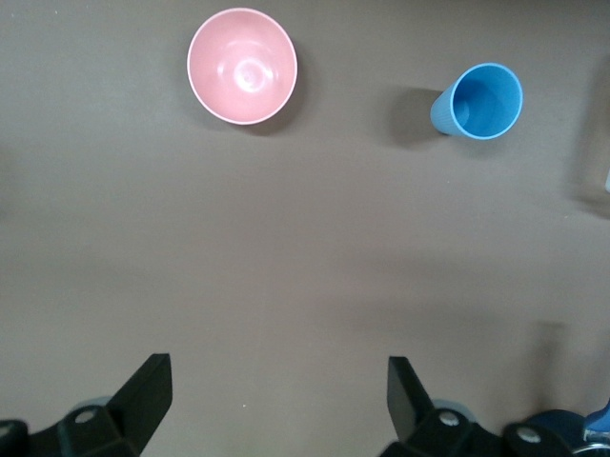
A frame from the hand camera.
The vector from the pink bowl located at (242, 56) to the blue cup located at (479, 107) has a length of 32.3 cm.
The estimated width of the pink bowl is 13.8 cm.
